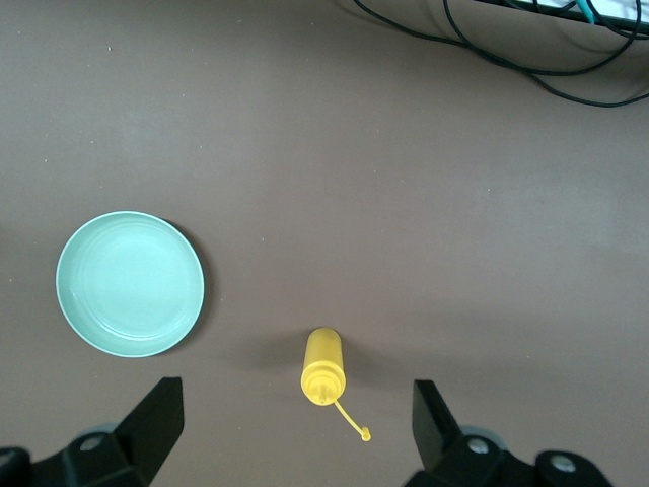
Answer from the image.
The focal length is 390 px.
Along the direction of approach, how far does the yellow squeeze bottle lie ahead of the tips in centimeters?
23.3 centimeters
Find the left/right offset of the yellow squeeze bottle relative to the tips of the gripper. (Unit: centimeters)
0.9 centimeters right
